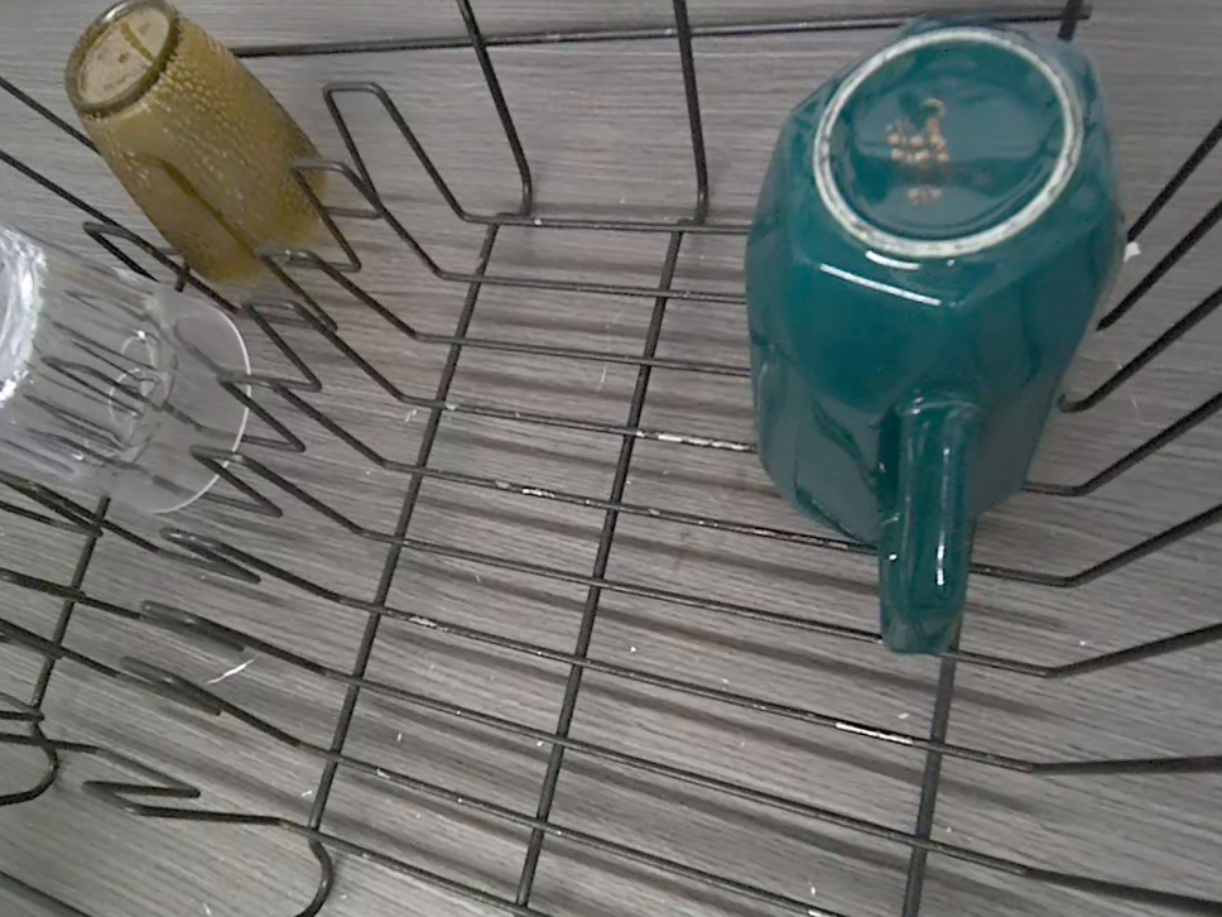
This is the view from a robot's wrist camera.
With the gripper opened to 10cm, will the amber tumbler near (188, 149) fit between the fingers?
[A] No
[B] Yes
[B] Yes

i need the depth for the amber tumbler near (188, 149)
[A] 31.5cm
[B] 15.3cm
[A] 31.5cm

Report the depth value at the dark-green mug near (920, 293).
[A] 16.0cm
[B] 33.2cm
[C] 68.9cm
[A] 16.0cm

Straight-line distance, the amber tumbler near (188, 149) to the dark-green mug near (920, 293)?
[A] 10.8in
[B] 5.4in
[A] 10.8in

